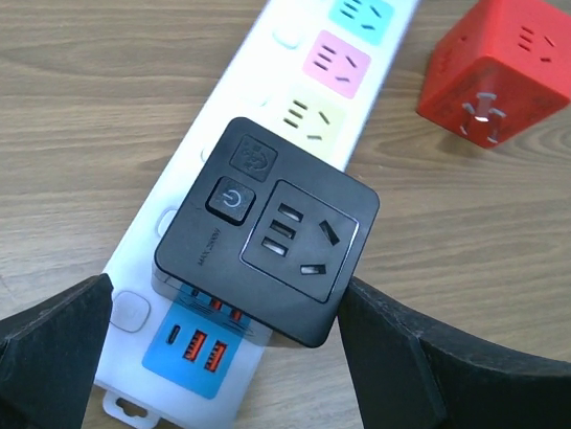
**Question:** From the camera's view, which side of the black cube adapter should you push, left or right, to slide it toward the red cube plug?
**Answer:** left

**Question:** Which vertical edge of the picture, left or right, is furthest from the red cube plug?
**Answer:** left

**Question:** Would the black cube adapter need a longer hook than the red cube plug to pull it in to the camera?
**Answer:** no

**Question:** Suppose a cable pulls the black cube adapter and the red cube plug toward the lens at the same speed. Does the black cube adapter arrive first?
**Answer:** yes

